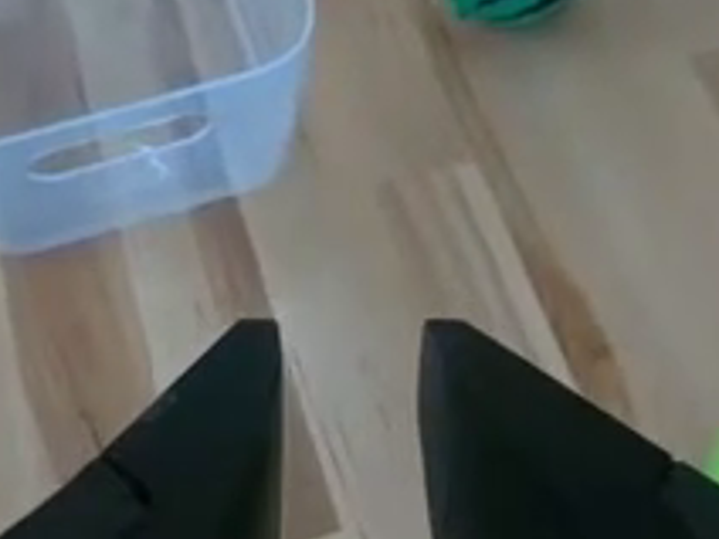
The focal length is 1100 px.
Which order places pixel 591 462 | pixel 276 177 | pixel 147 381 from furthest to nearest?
pixel 276 177 → pixel 147 381 → pixel 591 462

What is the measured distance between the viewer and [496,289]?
0.385 metres

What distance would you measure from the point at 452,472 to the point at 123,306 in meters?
0.298

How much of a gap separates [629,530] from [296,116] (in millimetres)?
319

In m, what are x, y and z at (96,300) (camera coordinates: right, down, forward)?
(-0.092, 0.010, 0.379)

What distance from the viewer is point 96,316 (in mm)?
376

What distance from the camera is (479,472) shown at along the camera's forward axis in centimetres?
8.7

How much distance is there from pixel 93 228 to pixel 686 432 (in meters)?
0.211

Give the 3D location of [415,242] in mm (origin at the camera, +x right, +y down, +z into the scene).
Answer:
(19, -10, 392)

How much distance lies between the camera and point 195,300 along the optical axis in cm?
38.0

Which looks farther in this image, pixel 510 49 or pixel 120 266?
pixel 510 49

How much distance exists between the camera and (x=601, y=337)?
0.379m

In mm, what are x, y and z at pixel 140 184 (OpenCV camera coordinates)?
(-75, -29, 371)

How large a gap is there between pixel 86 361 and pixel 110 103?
0.105 m

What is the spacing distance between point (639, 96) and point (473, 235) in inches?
3.50

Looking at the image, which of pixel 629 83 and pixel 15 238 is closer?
pixel 15 238

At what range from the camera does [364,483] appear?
35.5 centimetres

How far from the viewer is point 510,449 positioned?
0.268 feet

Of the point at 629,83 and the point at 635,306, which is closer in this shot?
the point at 635,306

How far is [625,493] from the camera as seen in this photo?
0.074 metres

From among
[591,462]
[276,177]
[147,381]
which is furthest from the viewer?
[276,177]

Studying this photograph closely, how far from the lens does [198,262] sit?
1.268ft

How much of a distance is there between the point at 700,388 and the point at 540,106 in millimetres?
118
